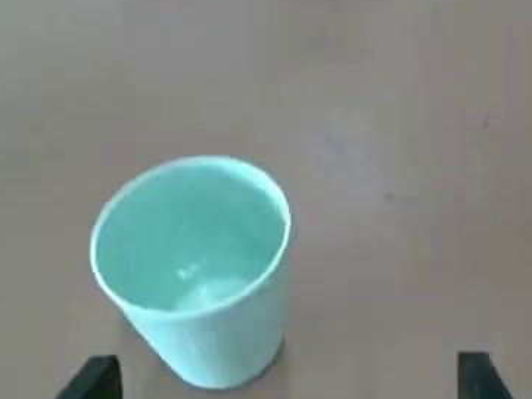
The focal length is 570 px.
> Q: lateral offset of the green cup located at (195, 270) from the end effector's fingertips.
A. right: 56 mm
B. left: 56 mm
B
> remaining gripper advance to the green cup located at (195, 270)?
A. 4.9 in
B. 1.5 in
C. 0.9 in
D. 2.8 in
A
